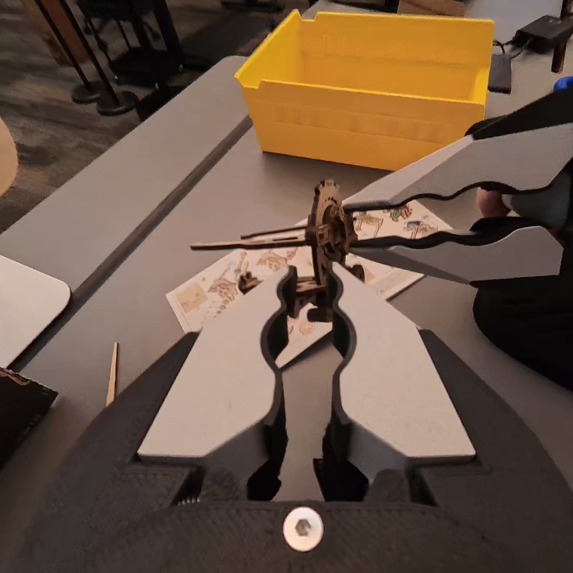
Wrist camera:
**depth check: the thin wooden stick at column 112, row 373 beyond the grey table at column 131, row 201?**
No

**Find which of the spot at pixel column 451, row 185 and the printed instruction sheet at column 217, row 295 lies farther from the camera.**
printed instruction sheet at column 217, row 295

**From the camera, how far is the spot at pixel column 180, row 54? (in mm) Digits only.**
2272

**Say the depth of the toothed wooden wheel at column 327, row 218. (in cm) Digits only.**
16.2

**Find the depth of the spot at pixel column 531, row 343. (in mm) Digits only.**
261

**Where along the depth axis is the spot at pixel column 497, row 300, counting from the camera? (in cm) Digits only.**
28.8

